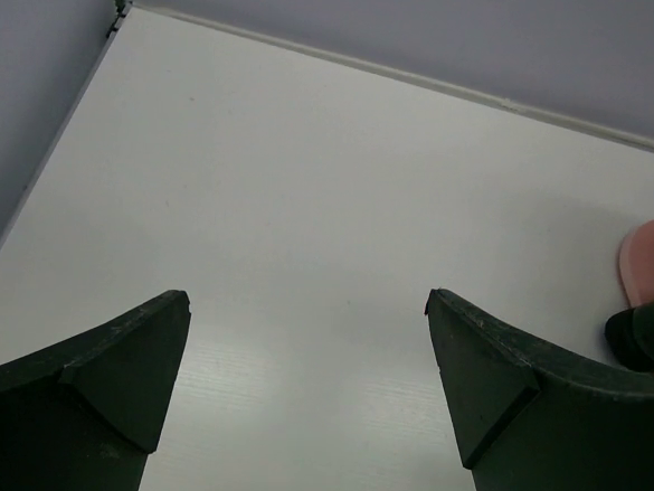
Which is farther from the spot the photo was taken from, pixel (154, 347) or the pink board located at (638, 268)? the pink board located at (638, 268)
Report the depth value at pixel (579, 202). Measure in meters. 0.626 meters
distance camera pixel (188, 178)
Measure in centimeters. 53.5 centimeters
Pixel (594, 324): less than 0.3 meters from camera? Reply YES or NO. NO
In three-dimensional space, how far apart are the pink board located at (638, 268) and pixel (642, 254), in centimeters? 2.4 centimeters
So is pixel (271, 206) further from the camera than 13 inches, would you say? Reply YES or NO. YES
